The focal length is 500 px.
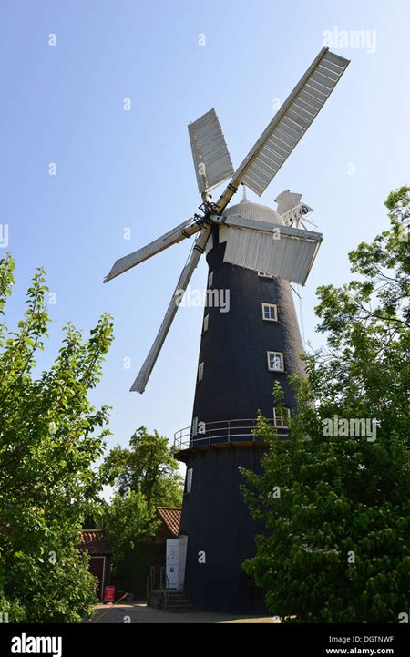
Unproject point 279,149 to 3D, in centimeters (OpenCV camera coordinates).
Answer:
(358, -861, 2386)

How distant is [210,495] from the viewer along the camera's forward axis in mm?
21252

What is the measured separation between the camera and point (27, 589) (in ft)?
24.3

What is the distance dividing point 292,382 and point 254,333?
9414mm

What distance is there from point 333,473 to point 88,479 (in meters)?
4.62

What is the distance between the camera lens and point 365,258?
17.3m

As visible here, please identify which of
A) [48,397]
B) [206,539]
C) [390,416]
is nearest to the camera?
[48,397]

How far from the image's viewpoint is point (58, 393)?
7654mm

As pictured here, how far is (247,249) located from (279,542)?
1482 cm

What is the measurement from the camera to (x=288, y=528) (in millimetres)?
9567

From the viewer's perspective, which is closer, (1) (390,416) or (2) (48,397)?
(2) (48,397)

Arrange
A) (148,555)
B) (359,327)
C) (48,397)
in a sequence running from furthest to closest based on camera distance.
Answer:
(148,555)
(359,327)
(48,397)

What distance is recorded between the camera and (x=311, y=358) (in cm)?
1284

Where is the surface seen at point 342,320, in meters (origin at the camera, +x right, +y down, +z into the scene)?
(4.70, -0.28, 17.05)

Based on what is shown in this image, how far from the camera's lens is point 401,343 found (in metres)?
15.8

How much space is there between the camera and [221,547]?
66.1 ft

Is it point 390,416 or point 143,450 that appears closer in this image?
point 390,416

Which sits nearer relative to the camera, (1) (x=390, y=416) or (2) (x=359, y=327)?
(1) (x=390, y=416)

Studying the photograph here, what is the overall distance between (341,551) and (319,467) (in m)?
1.52

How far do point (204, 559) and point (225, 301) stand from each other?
11.4m

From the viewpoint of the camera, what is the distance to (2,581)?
6.40m

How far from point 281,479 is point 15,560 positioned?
226 inches

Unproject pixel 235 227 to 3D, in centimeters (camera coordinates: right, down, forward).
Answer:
(144, -478, 2340)
